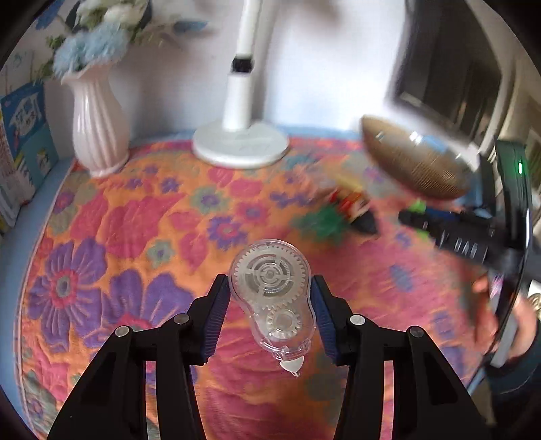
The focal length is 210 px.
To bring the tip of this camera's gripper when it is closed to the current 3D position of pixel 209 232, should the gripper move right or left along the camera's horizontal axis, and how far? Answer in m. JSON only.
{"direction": "left", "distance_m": 0.056}

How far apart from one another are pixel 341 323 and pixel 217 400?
100 millimetres

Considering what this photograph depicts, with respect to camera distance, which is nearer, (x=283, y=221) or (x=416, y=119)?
(x=283, y=221)

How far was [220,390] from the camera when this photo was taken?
0.103 m

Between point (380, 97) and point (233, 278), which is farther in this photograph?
point (380, 97)

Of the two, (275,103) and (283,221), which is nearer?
(283,221)

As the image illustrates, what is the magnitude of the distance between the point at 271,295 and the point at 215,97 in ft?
1.279

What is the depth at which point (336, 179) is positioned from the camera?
0.950 ft

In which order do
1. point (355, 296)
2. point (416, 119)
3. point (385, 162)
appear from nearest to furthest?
point (355, 296) → point (385, 162) → point (416, 119)

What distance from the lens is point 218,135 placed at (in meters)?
0.306

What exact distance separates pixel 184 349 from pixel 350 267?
16.9 cm

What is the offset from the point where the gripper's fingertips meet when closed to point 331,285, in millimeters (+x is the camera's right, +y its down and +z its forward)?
(56, 17, 42)

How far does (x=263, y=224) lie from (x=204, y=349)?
6.05 inches

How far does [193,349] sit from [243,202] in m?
0.181

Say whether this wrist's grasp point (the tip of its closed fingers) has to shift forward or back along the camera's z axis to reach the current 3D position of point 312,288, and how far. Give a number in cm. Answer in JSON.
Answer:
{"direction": "back", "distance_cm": 2.5}

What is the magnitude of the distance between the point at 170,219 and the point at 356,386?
20.5 cm

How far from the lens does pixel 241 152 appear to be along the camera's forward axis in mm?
279

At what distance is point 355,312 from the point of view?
0.156m

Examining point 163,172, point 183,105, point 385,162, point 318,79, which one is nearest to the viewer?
point 163,172

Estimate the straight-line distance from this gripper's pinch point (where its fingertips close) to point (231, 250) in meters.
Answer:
0.064

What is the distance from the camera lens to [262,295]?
0.101m

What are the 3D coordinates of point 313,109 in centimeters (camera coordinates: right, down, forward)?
(10.7, -27.8, 43.1)

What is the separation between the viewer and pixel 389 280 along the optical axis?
18.2 centimetres

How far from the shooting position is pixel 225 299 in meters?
0.103

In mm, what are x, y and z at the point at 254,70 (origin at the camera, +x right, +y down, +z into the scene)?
(-27, -306, 327)

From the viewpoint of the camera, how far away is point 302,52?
0.315 metres

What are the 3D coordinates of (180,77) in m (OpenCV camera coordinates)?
(-0.163, -0.276, 0.288)
